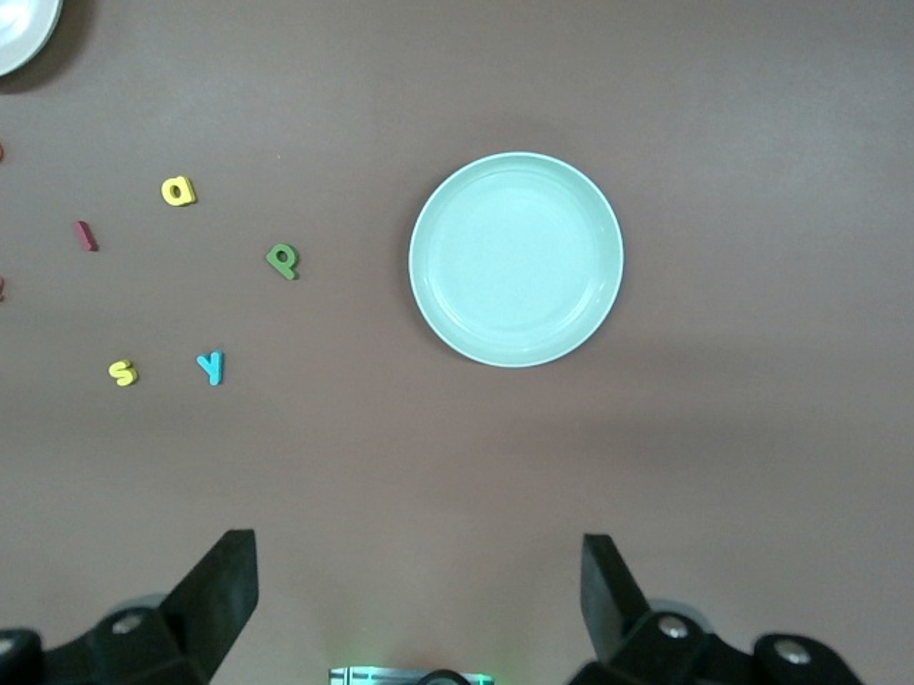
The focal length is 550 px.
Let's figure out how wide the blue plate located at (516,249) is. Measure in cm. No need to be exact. Looks like 20 cm.
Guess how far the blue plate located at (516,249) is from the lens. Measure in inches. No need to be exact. I'd estimate 21 in.
